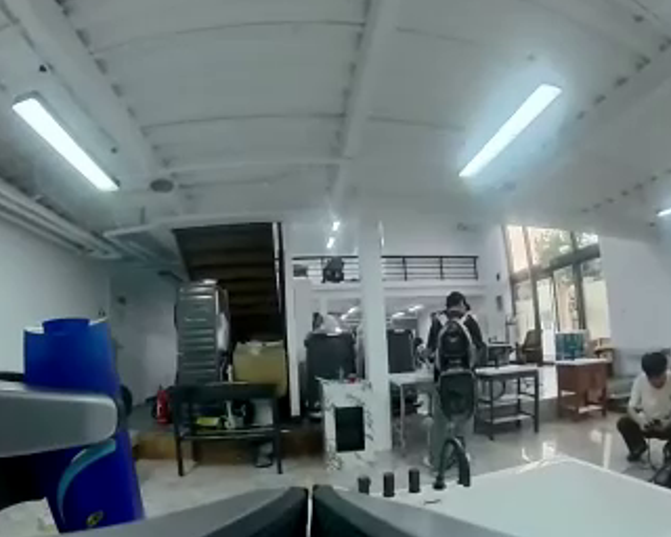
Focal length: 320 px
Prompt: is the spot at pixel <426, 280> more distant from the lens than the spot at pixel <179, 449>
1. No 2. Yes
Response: 2

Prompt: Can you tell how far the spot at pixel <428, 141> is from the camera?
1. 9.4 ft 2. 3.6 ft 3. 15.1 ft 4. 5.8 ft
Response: 1

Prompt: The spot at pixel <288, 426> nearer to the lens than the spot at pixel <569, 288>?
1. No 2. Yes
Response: 2

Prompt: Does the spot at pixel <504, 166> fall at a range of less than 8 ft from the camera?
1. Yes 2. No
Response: 2

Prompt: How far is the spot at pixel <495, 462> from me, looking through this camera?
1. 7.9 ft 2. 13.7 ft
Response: 1

